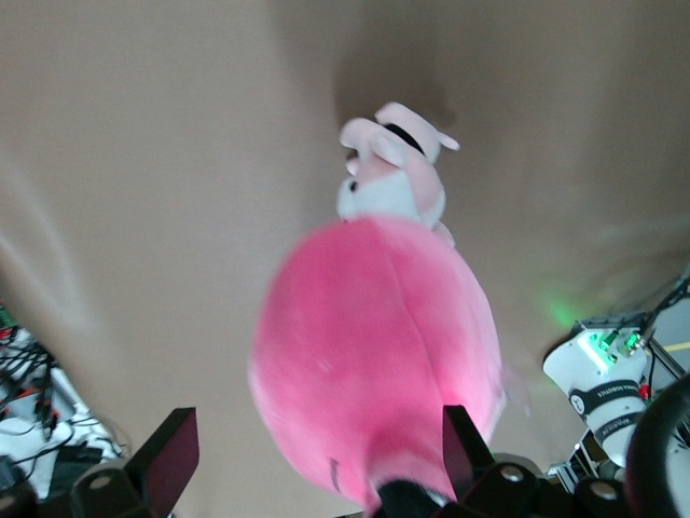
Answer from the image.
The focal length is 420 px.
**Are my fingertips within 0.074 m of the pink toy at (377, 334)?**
yes

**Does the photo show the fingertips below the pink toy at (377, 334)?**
yes

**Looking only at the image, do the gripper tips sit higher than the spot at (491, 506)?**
yes

